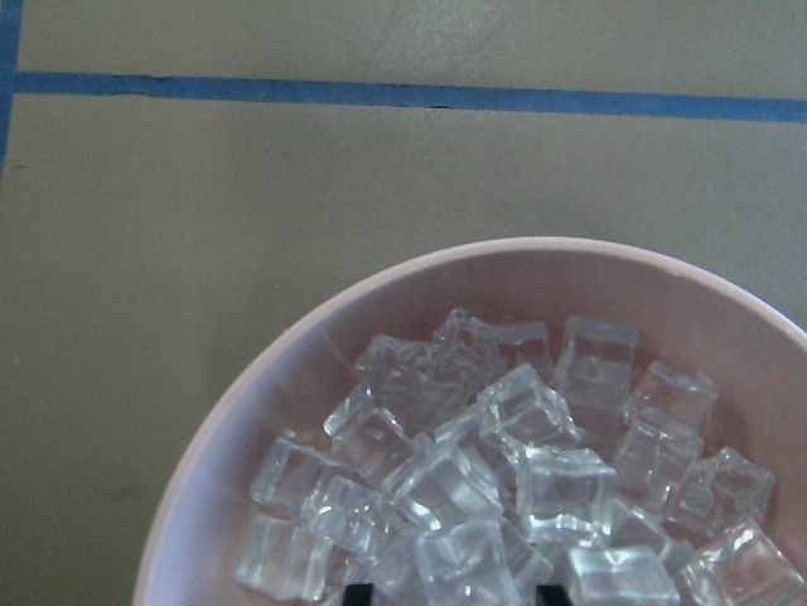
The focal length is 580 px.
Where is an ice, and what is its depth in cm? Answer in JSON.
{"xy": [724, 491], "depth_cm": 18.9}
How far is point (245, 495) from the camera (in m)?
0.182
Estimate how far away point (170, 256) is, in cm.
24.9
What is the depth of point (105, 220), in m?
0.250
